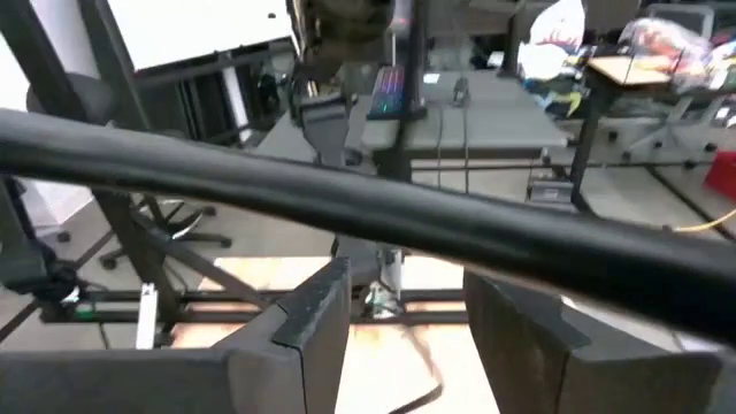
[request] Compare pixel 676,90 with pixel 97,32: which one is closer to the camera?
[reply] Pixel 676,90
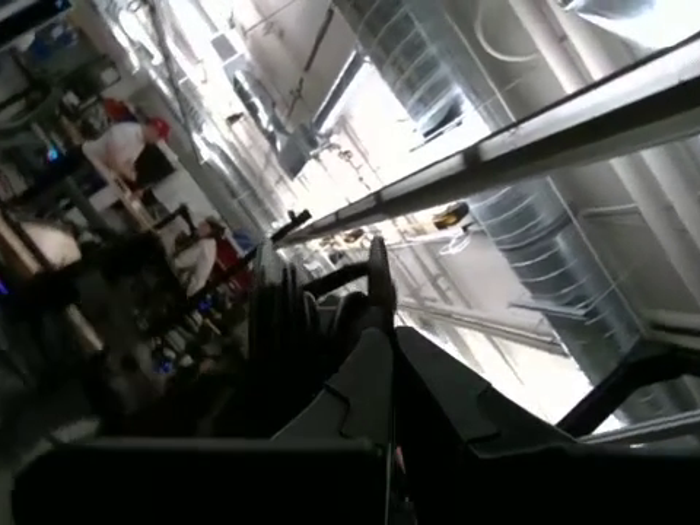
[request] Compare pixel 215,22 with pixel 448,177: which one is closer to the camera?
[reply] Pixel 448,177
